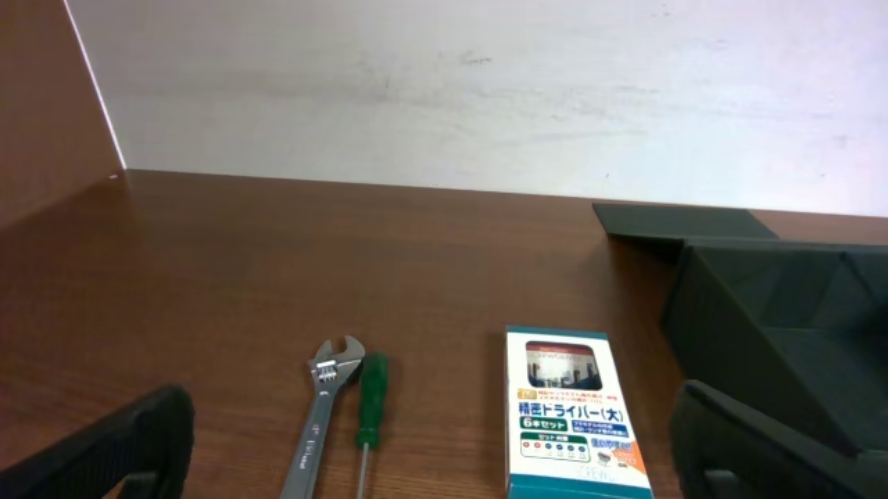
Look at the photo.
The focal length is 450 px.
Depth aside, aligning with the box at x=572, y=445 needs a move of 73mm to the right and 141mm down.
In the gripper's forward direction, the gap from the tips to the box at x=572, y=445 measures 111mm.
